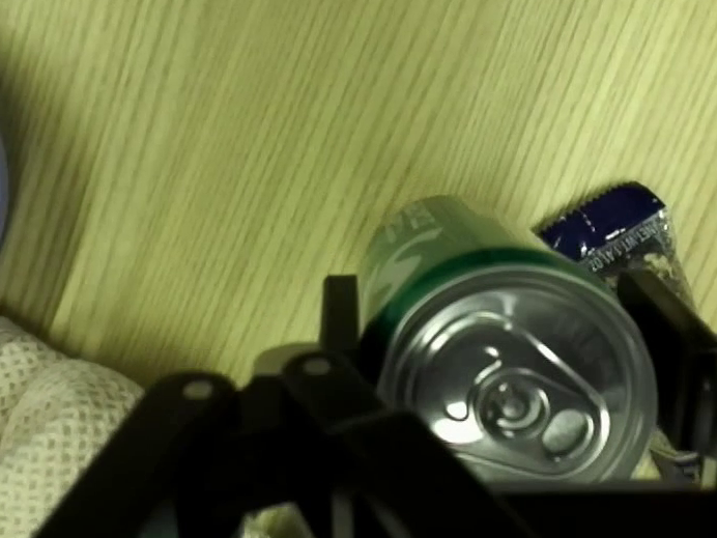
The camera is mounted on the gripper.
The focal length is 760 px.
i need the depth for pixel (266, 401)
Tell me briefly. Close to 12.1 centimeters.
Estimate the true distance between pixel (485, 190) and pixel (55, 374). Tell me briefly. Around 15.4 centimeters.
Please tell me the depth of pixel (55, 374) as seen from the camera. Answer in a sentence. Its depth is about 24.2 centimeters.
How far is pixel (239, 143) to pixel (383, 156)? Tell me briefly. Close to 4.9 centimeters.
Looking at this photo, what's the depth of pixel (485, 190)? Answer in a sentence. It's roughly 25.9 centimeters from the lens.
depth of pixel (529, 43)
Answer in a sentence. The depth is 24.9 centimeters.
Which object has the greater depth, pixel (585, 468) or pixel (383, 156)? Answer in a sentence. My answer is pixel (383, 156).
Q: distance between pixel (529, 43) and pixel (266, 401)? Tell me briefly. Around 17.5 centimeters, point to point.
